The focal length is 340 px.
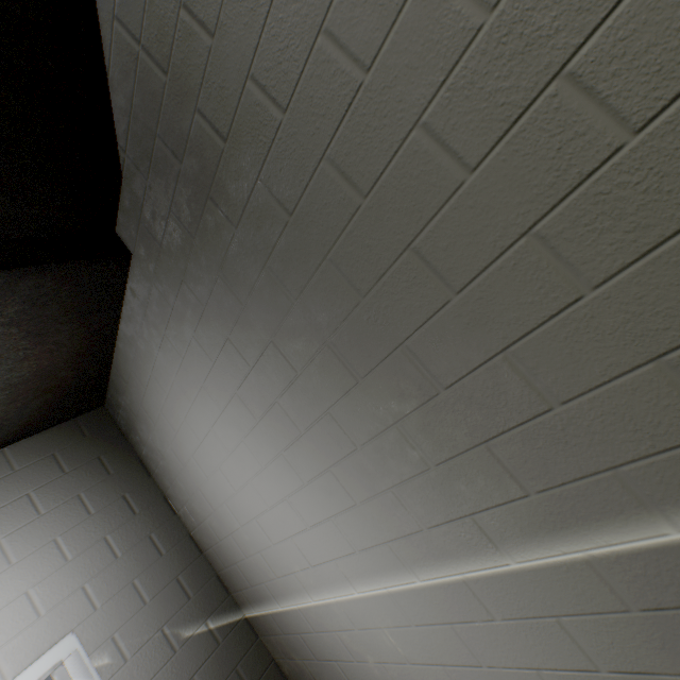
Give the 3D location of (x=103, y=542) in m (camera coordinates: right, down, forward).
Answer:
(-1.52, 1.30, 2.18)

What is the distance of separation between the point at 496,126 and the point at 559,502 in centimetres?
86

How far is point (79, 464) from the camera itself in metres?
2.35

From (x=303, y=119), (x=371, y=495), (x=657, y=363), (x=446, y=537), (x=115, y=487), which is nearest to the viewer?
(x=657, y=363)

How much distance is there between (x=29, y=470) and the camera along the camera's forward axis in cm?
220

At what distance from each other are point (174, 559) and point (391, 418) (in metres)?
2.21

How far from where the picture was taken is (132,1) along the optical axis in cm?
111

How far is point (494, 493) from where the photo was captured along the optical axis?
92cm

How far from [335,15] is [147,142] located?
2.96 ft

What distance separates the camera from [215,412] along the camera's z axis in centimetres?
167

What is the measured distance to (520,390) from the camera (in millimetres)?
795

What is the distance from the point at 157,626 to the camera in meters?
2.09

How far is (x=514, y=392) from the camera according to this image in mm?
804

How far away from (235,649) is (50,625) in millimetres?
1073

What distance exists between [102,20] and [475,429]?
6.12ft

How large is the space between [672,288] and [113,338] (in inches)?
95.9

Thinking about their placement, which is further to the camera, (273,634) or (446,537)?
(273,634)

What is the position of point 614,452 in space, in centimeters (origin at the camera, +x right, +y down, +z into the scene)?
(58, 24, 72)

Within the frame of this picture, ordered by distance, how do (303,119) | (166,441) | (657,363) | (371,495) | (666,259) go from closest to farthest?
1. (666,259)
2. (657,363)
3. (303,119)
4. (371,495)
5. (166,441)

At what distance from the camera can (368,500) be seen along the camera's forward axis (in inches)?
48.4

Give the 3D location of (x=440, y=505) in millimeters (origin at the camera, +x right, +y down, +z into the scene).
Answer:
(308, 507, 1043)

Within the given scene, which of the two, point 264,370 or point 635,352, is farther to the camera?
point 264,370
